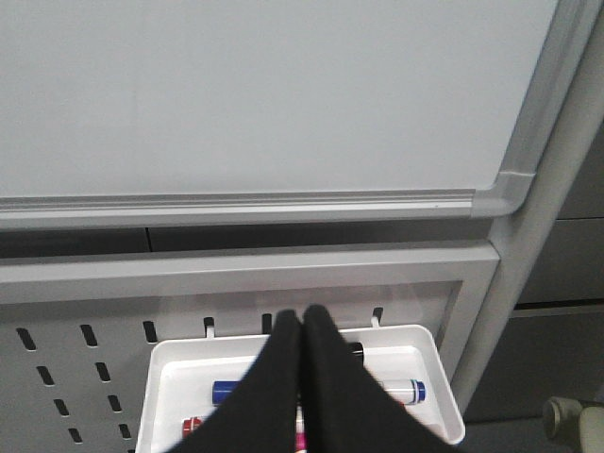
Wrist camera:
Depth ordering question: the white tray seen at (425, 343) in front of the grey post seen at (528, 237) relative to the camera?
No.

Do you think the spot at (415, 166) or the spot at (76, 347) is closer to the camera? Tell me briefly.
Pretty sure it's the spot at (415, 166).

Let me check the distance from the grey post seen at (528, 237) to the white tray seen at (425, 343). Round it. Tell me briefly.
That's roughly 12 cm.

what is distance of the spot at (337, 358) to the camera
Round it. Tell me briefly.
Maybe 9 cm.

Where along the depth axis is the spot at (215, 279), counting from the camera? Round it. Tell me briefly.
That's 31 cm.

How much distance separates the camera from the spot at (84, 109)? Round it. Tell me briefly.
I'd say 25 cm.

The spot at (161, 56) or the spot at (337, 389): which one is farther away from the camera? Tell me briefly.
The spot at (161, 56) is deeper.

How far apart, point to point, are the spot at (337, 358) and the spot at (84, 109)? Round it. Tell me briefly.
Estimated: 22 cm.

